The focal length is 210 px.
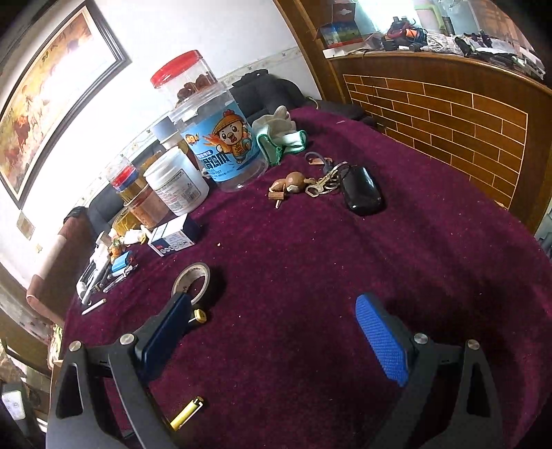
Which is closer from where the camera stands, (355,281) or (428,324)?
(428,324)

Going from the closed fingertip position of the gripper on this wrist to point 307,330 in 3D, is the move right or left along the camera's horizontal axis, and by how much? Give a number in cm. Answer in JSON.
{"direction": "right", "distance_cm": 2.4}

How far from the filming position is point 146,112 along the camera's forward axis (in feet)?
3.818

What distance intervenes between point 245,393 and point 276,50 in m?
1.816

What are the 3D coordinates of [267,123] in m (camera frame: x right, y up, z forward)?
(-0.012, 0.177, 0.314)

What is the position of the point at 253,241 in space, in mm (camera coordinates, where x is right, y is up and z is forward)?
(-24, -9, 239)

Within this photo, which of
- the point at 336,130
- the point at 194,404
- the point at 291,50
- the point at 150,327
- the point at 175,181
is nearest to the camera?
the point at 150,327

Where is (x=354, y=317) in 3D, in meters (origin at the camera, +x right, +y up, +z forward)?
(0.058, -0.061, 0.137)

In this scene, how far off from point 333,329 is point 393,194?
0.137 m

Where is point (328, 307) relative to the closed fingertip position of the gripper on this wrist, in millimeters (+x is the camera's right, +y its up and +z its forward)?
(40, -20, 23)

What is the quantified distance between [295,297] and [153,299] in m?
0.204

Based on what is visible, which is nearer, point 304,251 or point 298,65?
point 304,251

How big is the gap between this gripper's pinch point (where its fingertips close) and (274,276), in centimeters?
6.6

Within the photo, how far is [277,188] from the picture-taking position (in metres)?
0.260

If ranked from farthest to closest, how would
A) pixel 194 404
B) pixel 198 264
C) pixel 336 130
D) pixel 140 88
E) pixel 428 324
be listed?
pixel 140 88 → pixel 336 130 → pixel 198 264 → pixel 194 404 → pixel 428 324

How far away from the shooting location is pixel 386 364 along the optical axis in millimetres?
67

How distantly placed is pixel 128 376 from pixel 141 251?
373mm

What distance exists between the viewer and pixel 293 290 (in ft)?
0.578

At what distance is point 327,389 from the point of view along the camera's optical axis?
0.360ft

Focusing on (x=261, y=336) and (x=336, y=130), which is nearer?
(x=261, y=336)

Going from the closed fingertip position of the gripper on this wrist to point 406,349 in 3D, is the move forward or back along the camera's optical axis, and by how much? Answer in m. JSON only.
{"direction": "back", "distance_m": 0.070}

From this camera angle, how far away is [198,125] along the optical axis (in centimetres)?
25.5

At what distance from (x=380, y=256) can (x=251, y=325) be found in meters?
0.123

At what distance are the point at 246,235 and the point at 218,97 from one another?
19.5 centimetres

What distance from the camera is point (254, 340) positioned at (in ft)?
0.520

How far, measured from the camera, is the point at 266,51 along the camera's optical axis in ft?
3.773

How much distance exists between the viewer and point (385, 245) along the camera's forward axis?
16.0 cm
